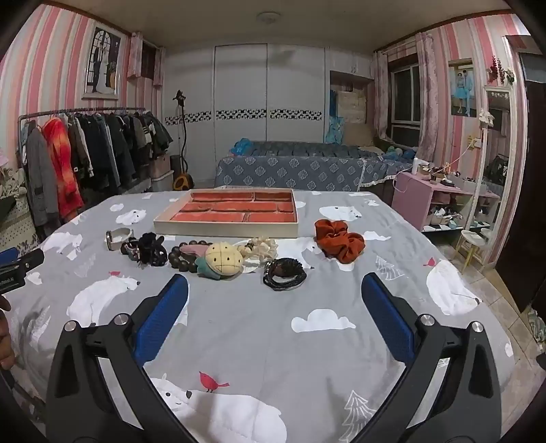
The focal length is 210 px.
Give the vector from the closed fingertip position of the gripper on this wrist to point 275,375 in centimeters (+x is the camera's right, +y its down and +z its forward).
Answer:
(0.2, 12.5, 4.0)

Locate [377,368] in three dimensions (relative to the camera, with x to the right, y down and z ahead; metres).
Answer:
(0.113, 0.164, 0.161)

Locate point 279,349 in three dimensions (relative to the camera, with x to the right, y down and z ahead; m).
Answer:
(0.008, 0.147, 0.201)

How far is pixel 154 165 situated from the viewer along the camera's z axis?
102.60 inches

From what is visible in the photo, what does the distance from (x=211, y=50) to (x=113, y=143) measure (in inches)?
102.51

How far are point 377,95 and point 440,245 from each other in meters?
2.661

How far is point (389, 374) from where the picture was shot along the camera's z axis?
0.151 m

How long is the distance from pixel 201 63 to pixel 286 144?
7.133 feet

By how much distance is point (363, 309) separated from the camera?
245mm

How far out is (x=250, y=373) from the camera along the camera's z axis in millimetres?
172

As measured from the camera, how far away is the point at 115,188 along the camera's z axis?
1.582 m

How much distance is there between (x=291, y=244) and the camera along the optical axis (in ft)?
1.347

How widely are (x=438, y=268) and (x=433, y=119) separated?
2.409 m

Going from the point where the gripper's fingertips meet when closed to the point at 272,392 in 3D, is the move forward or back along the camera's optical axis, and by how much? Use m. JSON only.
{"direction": "forward", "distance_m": 0.022}

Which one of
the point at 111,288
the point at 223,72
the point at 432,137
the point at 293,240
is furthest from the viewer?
the point at 223,72

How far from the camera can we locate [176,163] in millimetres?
3191

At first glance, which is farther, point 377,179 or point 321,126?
point 321,126

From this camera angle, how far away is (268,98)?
10.549ft

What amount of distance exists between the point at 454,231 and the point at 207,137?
12.807 ft

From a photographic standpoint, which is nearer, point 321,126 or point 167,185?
point 167,185

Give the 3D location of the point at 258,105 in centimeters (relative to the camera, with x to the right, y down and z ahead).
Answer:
(-24.8, -191.8, 325.6)

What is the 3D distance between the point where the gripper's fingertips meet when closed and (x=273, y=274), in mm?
202

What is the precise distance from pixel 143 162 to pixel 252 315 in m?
2.527

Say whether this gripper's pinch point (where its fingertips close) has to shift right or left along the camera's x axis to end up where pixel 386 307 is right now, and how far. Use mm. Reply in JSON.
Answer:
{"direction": "right", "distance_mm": 48}

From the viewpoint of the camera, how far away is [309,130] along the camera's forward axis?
3.462m

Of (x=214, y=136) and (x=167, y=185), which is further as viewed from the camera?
(x=214, y=136)

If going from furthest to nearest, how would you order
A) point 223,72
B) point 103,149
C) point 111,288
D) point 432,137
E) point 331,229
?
point 223,72, point 432,137, point 103,149, point 331,229, point 111,288
